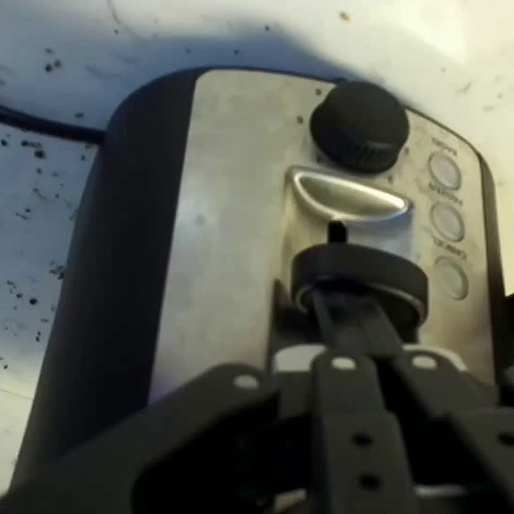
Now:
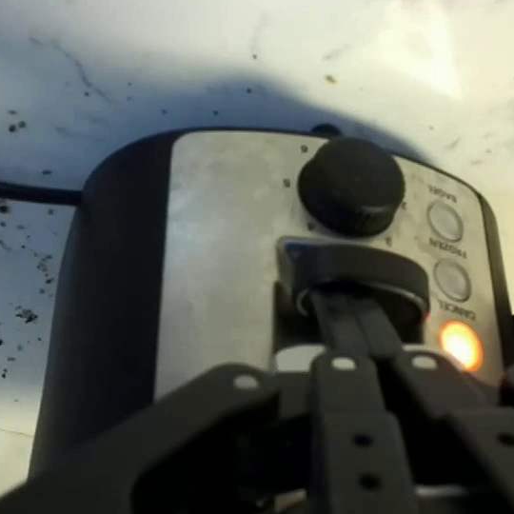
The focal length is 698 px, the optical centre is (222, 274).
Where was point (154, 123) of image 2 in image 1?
[179, 61]
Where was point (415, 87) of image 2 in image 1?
[426, 25]
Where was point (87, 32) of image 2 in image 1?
out of view
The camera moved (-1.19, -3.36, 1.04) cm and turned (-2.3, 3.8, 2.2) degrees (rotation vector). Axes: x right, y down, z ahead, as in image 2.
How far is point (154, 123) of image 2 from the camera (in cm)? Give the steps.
Same point in image 1: (179, 61)
Lens distortion: small
Without the rotation = (179, 61) rotated by (2.3, -3.8, -2.2) degrees = (123, 31)
Shift in y = 31 - 123 = -92 px
Pixels from centre = 31 - 274 = -243 px
Depth = (focal length * move down - pixels from centre * move ahead) / shift = (698 * (-3.36) - (-243) * 1.04) / (-92) = (-2345.28 - (-252.72)) / (-92) = -2092.56 / (-92) = 22.7 cm
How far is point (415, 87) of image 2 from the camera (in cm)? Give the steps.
Same point in image 1: (426, 25)
Lens distortion: small
Without the rotation = (426, 25) rotated by (2.3, -3.8, -2.2) degrees = (369, -9)
Shift in y = -9 - 87 = -96 px
Pixels from centre = -9 - 274 = -283 px
Depth = (focal length * move down - pixels from centre * move ahead) / shift = (698 * (-3.36) - (-283) * 1.04) / (-96) = (-2345.28 - (-294.32)) / (-96) = -2050.96 / (-96) = 21.4 cm
